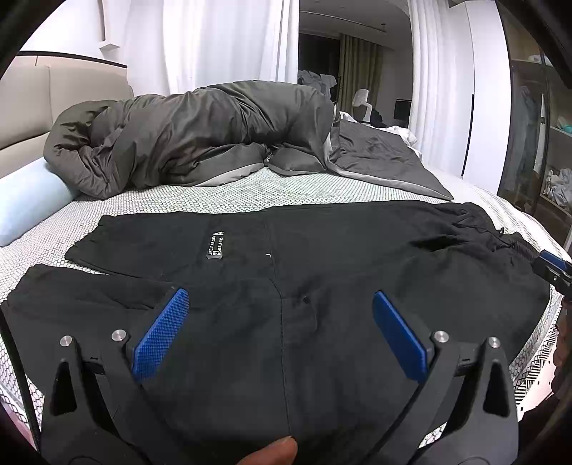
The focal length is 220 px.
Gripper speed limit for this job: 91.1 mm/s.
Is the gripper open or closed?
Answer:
The gripper is open.
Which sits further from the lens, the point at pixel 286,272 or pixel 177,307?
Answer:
the point at pixel 286,272
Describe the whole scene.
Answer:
A dark garment is spread out on a bed with a patterned white cover, and a bunched grey cover lies behind it. Black gripper fingers with blue pads reach in from the bottom of the view. White curtains, a doorway and a glass-fronted cabinet are in the background.
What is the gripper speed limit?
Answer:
91.1 mm/s
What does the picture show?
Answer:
It shows a gripper with blue pads over a dark piece of clothing laid out on a bed.
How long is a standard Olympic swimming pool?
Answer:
An Olympic swimming pool is 50 metres long.
